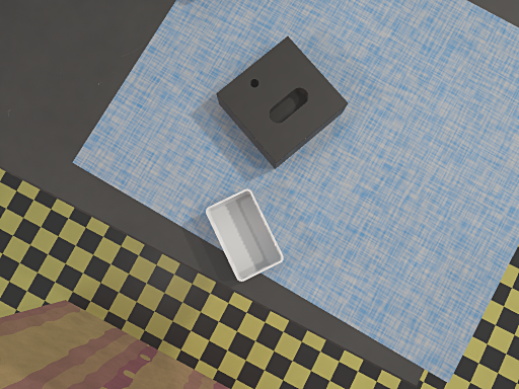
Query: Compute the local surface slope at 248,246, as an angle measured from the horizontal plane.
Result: 0°
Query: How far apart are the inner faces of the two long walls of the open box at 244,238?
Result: 4.1 centimetres
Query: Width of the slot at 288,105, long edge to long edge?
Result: 1.6 centimetres
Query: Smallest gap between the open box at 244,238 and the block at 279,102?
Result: 3.2 centimetres
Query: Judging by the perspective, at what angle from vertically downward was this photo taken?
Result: 7°
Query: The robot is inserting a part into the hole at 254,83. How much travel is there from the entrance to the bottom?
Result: 1.1 centimetres
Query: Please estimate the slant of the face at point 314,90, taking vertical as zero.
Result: 90°
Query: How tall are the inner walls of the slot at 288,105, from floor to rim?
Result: 1.3 centimetres
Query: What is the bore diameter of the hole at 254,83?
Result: 0.8 centimetres
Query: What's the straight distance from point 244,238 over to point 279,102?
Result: 12.7 centimetres
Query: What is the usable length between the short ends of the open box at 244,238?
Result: 6.7 centimetres
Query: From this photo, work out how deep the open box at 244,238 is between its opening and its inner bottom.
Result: 2.5 centimetres
